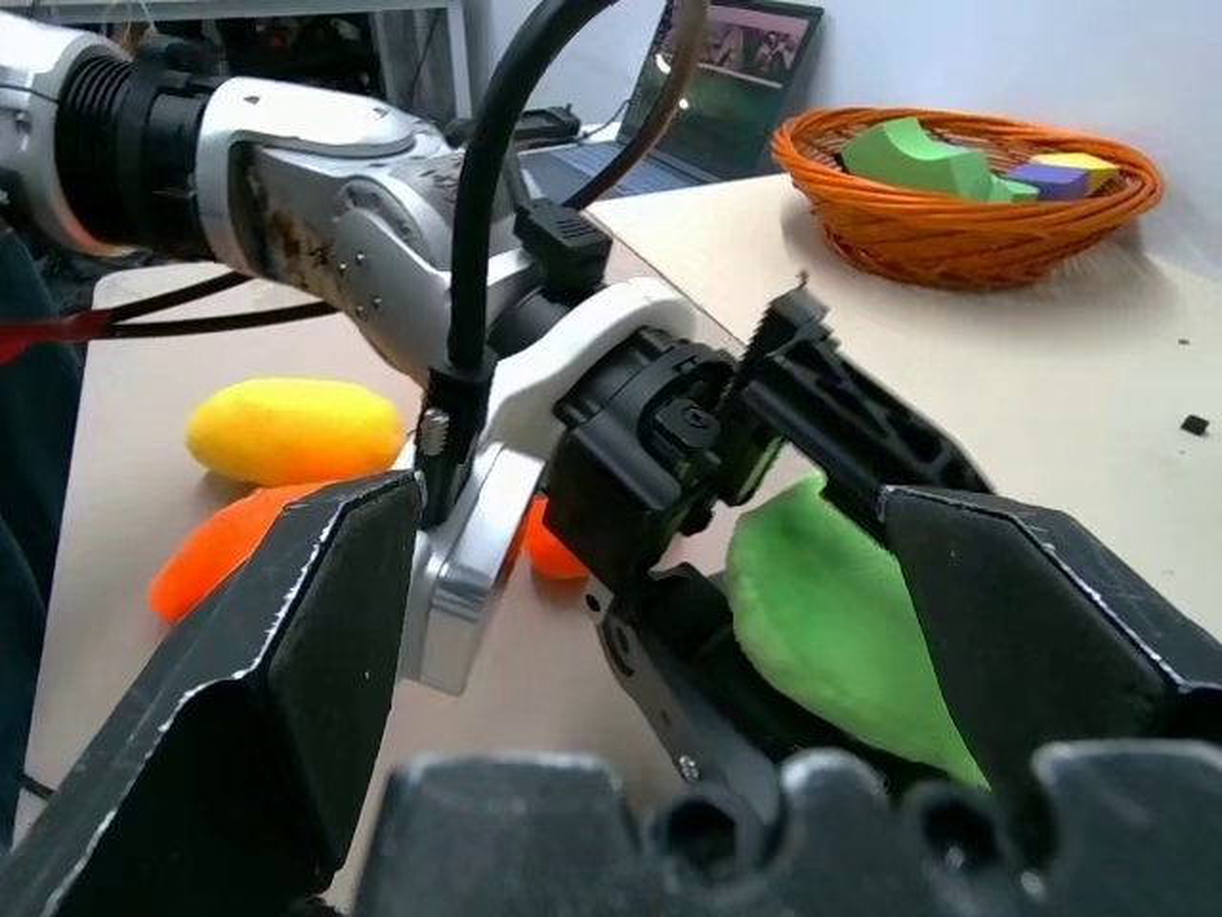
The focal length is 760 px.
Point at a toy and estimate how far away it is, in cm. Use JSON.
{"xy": [892, 153], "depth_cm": 59.9}
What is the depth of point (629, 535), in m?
0.17
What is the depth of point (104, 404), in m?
0.42
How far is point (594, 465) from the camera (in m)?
0.16
